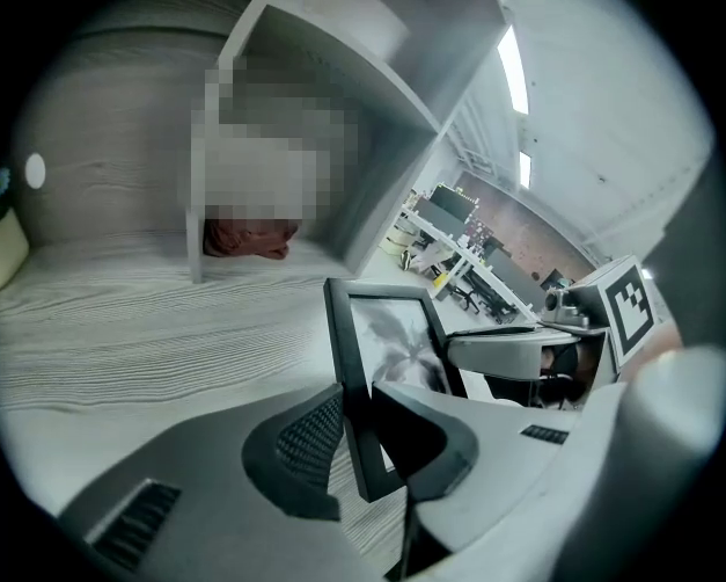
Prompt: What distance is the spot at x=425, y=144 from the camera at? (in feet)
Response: I'd estimate 0.7 ft.

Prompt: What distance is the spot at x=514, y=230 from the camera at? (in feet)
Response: I'd estimate 10.8 ft.

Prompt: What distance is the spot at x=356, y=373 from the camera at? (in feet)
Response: I'd estimate 0.4 ft.

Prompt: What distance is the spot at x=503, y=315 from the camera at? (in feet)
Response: I'd estimate 9.7 ft.

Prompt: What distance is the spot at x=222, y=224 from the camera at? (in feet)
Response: I'd estimate 0.6 ft.

